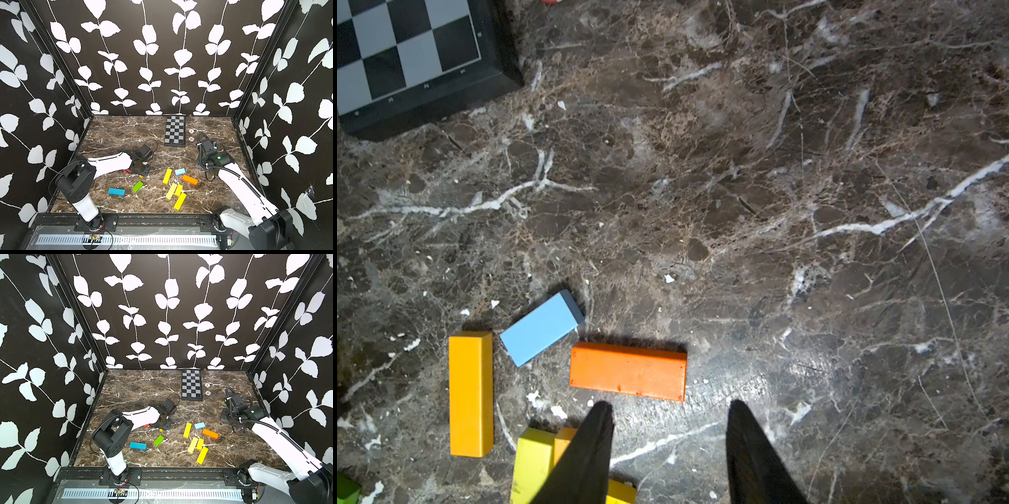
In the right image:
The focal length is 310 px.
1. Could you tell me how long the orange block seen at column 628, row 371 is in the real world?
Around 8.8 centimeters long.
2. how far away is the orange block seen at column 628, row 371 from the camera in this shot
It's 23.0 centimeters away.
